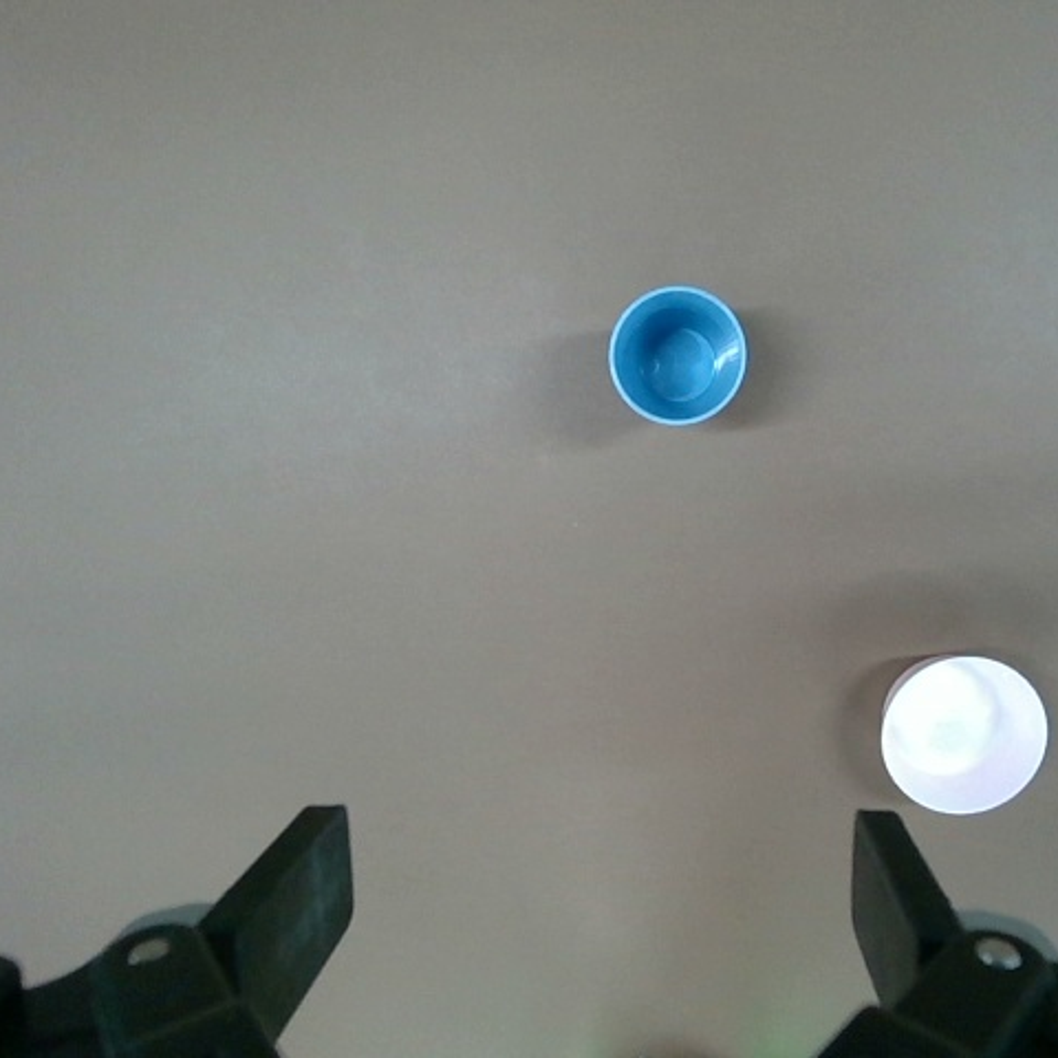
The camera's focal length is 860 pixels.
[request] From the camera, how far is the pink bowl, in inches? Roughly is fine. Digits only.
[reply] 25
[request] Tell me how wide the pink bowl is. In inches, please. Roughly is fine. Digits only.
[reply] 5
